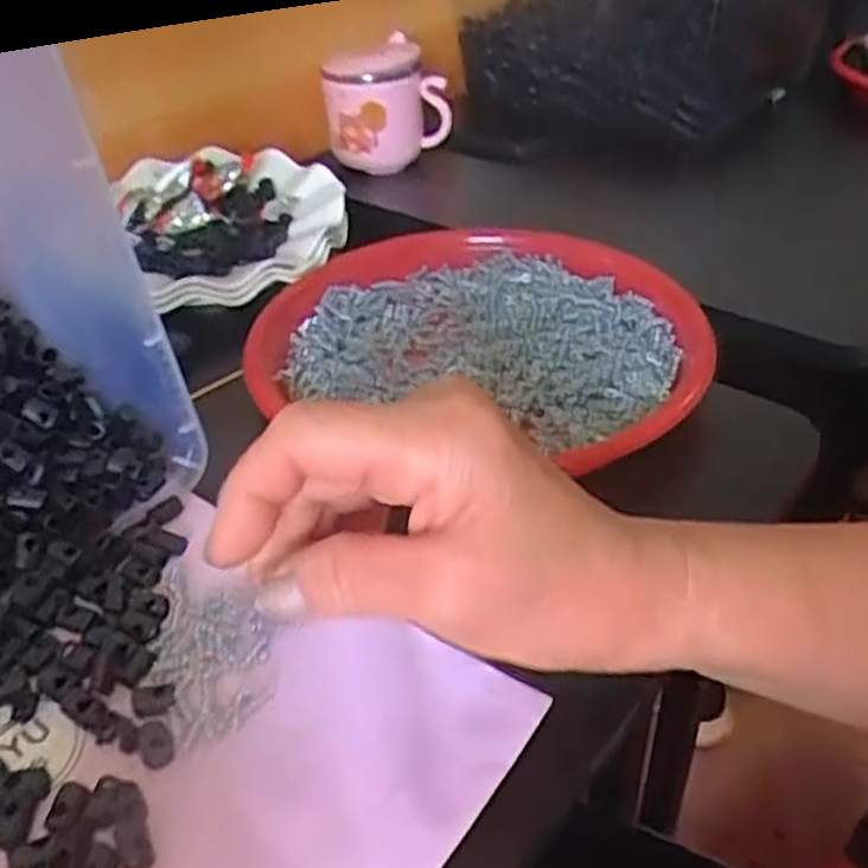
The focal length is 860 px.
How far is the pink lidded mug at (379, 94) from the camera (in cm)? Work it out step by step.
Opposite edges: (395, 30), (395, 173)
Actual size ≈ 11.8 cm
Size in pixels = 173 − 30 = 143 px
Depth = focal length × actual size / size in pixels = 860 × 11.8 / 143 = 71.0 cm
